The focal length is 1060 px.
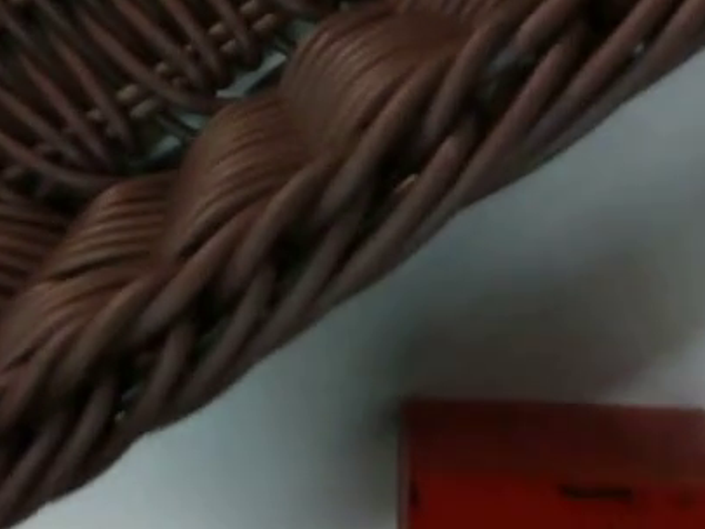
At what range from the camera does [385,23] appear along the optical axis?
0.135m

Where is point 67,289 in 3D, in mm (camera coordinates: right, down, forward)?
(-32, 3, 119)

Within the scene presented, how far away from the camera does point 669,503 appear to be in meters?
0.125

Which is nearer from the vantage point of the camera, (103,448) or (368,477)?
(103,448)

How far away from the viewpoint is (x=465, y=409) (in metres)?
0.166

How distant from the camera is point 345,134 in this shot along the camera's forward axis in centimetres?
11.1

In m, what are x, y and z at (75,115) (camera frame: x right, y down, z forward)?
(-0.041, -0.022, 0.157)

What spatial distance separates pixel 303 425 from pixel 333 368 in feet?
0.036

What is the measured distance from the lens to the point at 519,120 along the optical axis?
109 millimetres

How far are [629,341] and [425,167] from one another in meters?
0.078

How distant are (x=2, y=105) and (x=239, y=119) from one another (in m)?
0.041

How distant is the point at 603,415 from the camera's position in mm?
166

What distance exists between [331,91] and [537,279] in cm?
6.4

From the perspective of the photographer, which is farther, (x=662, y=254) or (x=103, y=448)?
(x=662, y=254)

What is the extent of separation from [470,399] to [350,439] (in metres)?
0.021

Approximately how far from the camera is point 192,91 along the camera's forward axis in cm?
15.8

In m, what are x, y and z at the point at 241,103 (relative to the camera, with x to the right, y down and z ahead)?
(-0.016, -0.023, 0.152)

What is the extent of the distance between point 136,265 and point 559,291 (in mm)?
77

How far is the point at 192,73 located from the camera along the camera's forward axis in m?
0.158

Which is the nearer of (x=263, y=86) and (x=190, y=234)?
(x=190, y=234)

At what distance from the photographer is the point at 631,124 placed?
17.3cm
